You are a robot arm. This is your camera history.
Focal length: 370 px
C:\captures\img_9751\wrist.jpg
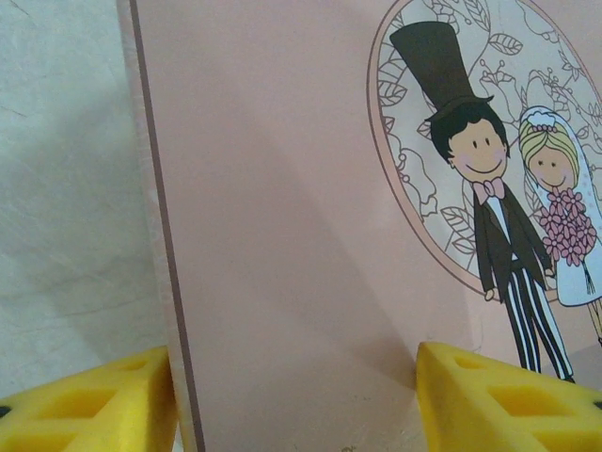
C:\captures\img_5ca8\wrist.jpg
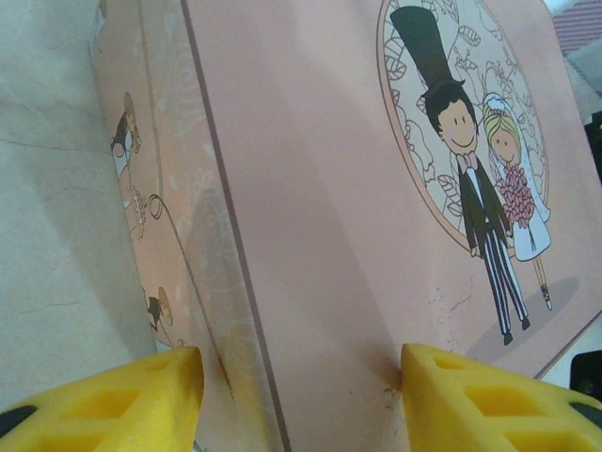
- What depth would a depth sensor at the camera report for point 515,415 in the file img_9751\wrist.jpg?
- 7 cm.
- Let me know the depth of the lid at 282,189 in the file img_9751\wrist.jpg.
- 9 cm.
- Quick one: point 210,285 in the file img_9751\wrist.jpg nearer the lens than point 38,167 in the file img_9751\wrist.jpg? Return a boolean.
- True
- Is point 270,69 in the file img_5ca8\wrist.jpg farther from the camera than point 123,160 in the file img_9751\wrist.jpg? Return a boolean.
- False
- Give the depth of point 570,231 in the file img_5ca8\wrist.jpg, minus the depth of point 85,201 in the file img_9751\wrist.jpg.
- 3 cm.
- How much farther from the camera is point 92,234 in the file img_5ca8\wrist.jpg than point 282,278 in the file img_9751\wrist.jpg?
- 5 cm.
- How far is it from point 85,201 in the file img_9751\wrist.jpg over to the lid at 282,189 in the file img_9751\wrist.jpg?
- 10 cm.
